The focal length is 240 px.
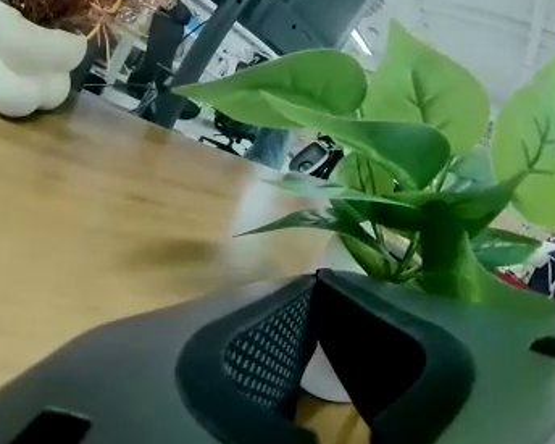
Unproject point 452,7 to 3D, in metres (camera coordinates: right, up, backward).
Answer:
(1.840, 2.183, -1.514)

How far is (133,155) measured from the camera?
22.9cm

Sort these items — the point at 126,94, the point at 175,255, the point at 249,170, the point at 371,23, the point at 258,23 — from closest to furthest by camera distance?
the point at 175,255 → the point at 249,170 → the point at 258,23 → the point at 126,94 → the point at 371,23

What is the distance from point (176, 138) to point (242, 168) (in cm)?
11.8

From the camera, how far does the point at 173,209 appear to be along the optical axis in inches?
8.24

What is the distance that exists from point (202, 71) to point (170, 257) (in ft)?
1.454

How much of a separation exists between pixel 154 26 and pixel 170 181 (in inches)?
71.94

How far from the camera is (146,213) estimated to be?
184 mm

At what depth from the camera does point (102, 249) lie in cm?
13.7

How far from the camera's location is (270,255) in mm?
240

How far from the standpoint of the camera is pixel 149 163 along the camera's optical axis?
9.40 inches

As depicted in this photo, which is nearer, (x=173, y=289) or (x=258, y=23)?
(x=173, y=289)

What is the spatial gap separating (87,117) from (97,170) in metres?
0.101

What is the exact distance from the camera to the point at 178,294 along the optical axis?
148 mm

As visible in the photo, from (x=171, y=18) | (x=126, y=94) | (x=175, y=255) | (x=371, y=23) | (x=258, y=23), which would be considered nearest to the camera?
(x=175, y=255)

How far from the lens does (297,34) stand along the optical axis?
0.554 metres

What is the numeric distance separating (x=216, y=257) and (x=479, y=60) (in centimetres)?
366.0

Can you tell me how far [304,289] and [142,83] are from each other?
208.2 cm

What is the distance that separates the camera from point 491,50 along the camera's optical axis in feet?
5.523

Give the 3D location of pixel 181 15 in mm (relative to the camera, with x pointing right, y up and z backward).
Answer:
(-805, 1514, -1403)

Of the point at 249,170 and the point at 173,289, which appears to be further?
the point at 249,170

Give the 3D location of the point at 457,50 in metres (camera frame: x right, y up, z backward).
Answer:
(2.320, 2.104, -2.106)

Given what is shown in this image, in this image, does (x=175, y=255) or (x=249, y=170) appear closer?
(x=175, y=255)
